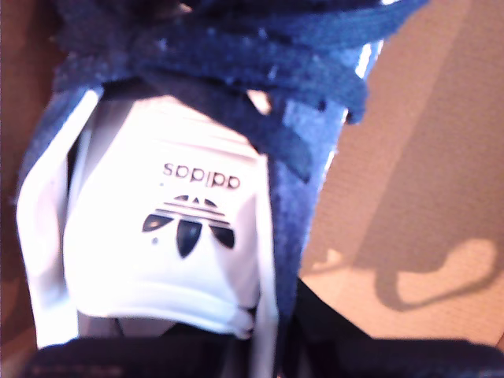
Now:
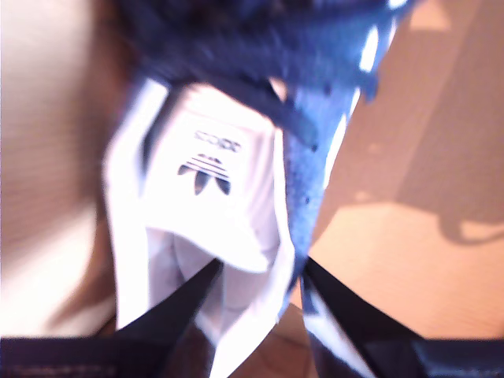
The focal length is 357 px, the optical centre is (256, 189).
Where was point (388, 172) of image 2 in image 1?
[325, 223]
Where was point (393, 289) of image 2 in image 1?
hidden
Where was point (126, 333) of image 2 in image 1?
on the gripper
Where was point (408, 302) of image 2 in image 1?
hidden
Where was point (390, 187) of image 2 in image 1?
[327, 238]
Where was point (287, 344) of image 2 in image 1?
out of view
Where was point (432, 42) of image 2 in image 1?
[371, 92]
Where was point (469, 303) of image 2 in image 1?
hidden
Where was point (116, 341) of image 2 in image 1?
on the gripper
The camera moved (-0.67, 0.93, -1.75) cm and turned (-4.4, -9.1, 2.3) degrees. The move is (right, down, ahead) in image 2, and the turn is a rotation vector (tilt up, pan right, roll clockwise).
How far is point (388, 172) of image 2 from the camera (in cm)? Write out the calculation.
In image 1: (325, 223)
Lens distortion: small
Without the rotation = (325, 223) rotated by (4.4, 9.1, -2.3) degrees = (387, 192)
Disparity in y = 192 - 172 = 20 px
Pixels from centre = 192 - 189 = 3 px
Depth = (focal length × move down - pixels from centre × move ahead) / disparity = (357 × 0.93 - 3 × (-1.75)) / 20 = (332.01 - (-5.25)) / 20 = 337.26 / 20 = 16.9 cm
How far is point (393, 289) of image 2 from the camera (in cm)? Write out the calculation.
In image 1: hidden, so can't triangulate
Estimated depth ≈ 19.5 cm
